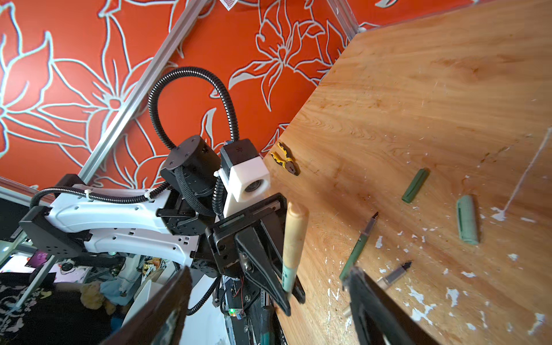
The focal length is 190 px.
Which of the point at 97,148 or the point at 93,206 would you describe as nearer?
the point at 93,206

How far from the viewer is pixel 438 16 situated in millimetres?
457

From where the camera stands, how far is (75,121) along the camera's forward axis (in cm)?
53.6

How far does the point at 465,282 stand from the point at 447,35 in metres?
0.46

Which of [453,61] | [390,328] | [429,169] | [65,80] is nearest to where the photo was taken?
[390,328]

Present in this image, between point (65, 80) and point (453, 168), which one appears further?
point (65, 80)

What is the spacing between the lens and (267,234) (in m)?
0.20

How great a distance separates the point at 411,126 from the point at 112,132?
0.75 m

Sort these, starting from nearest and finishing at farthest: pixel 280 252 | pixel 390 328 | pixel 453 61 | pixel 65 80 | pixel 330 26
pixel 390 328 → pixel 280 252 → pixel 453 61 → pixel 65 80 → pixel 330 26

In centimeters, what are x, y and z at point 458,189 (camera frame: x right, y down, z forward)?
(26.8, 3.1, 27.4)

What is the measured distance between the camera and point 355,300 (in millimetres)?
88

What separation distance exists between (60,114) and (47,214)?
383mm

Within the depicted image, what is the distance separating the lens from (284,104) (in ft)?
2.42

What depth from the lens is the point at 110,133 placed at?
21.99 inches

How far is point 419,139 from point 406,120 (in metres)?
0.06

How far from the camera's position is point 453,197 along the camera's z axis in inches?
10.76

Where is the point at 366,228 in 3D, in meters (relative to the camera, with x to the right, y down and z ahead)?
(0.167, 0.099, 0.333)

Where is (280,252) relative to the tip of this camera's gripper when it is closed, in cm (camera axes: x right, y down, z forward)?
(1.1, 2.9, 9.7)

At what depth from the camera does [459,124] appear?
31.4 cm

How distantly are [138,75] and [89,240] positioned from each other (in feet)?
1.38

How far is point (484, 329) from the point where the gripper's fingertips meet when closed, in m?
0.27

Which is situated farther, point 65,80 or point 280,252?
point 65,80

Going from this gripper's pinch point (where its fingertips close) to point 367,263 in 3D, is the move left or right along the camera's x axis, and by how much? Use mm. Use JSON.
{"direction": "right", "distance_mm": 158}

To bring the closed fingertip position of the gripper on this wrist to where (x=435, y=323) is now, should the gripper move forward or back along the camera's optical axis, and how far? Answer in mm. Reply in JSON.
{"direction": "forward", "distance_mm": 134}

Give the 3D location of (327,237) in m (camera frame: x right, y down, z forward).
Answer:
(0.113, 0.132, 0.383)

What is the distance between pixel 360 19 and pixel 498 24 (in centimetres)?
40.6

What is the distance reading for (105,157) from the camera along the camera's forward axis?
0.59 meters
